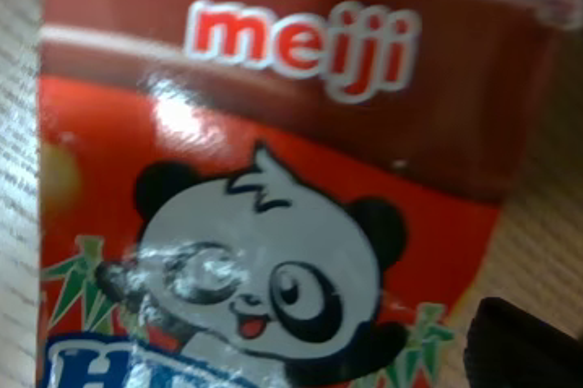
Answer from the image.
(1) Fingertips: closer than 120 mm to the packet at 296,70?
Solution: Yep
